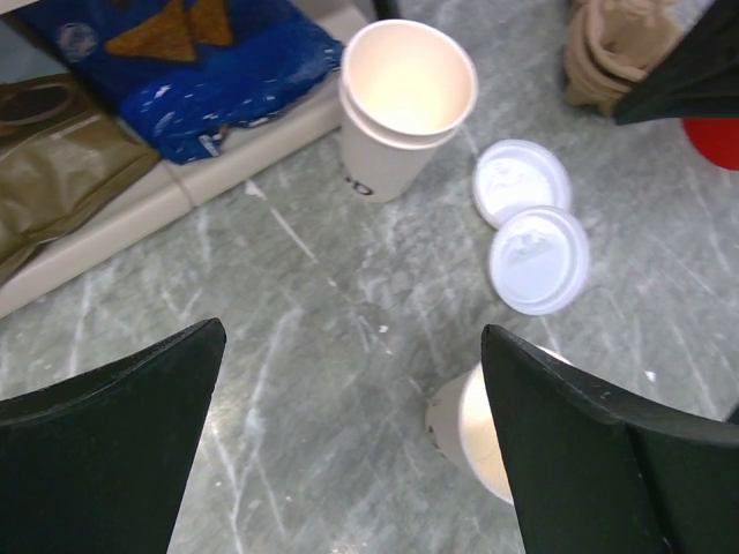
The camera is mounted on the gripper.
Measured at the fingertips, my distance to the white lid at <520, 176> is 0.32 m.
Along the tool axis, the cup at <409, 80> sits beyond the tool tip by 0.22 m.
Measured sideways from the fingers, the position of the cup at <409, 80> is 0.03 m to the right.
